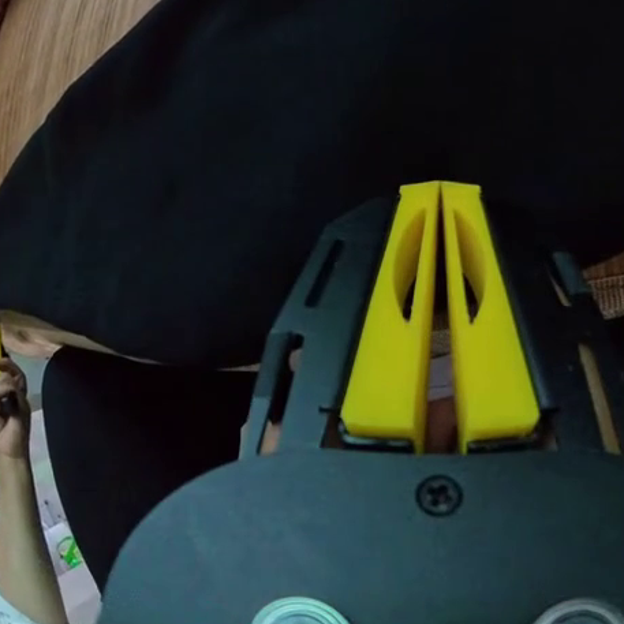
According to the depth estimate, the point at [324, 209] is 209 mm from the camera.
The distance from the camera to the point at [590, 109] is 129 mm.
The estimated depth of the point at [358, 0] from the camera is 190 mm.
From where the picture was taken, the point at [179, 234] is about 279 mm away.
